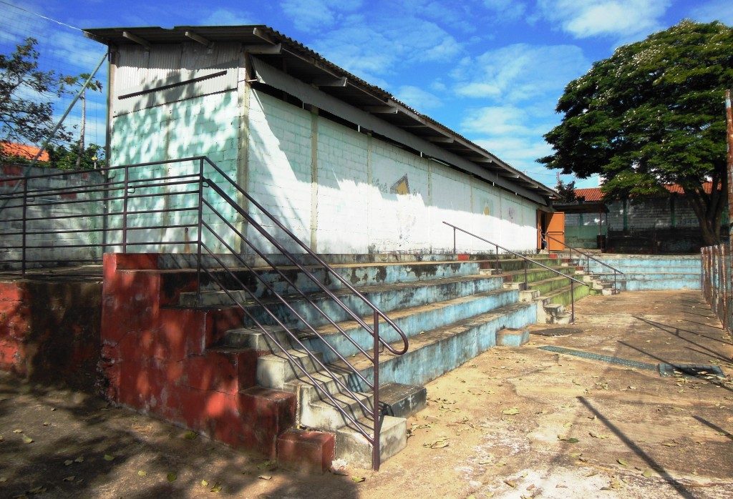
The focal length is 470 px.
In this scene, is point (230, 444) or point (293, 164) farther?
point (293, 164)

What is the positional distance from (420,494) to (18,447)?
318cm

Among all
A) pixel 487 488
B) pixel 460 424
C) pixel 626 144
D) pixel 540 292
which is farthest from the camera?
pixel 626 144

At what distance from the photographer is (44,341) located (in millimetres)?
4969

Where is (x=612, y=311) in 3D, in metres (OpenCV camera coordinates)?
(6.47, 1.63, 12.31)

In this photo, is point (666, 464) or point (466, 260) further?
point (466, 260)

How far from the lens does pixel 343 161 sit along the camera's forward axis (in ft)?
28.7

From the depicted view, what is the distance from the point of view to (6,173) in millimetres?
8164

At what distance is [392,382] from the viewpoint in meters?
4.72

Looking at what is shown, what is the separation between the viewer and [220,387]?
370 cm

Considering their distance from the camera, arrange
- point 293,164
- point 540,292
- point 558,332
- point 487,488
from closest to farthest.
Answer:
point 487,488 → point 293,164 → point 558,332 → point 540,292

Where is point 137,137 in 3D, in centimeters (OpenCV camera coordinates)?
(-393, -192, 802)

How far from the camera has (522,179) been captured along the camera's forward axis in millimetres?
18000

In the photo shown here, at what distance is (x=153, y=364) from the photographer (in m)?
4.11

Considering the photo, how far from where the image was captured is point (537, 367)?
21.4ft

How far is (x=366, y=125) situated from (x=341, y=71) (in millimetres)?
1648

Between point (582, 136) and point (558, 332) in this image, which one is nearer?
point (558, 332)

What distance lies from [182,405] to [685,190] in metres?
25.0

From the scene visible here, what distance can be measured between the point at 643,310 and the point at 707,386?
7.60 m

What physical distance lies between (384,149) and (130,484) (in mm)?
8082

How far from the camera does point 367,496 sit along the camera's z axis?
9.99ft

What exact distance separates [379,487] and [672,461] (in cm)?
222

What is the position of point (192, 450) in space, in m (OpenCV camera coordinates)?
(-1.36, 1.58, 3.66)
